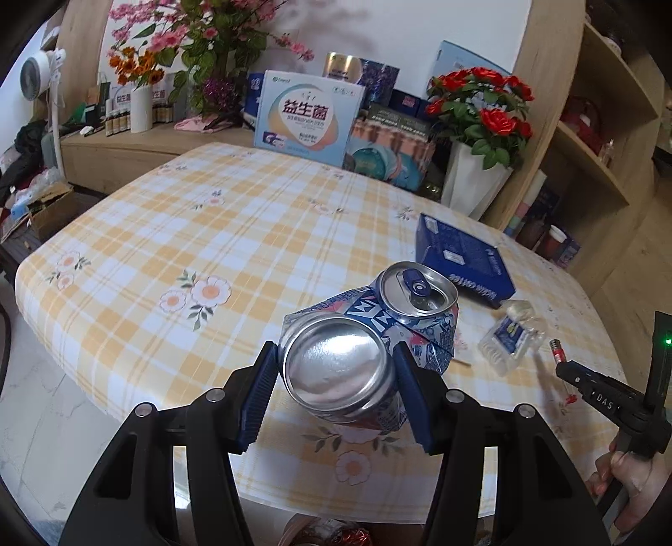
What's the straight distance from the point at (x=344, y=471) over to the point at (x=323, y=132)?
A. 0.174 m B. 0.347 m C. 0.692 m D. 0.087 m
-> C.
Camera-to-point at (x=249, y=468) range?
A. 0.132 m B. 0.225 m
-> A.
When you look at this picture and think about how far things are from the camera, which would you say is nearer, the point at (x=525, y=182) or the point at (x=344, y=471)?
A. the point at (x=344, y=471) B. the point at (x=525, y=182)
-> A.
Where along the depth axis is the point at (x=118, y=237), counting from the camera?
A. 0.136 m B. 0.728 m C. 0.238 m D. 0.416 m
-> C.
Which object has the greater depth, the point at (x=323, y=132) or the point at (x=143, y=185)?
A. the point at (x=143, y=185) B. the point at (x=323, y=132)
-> B.
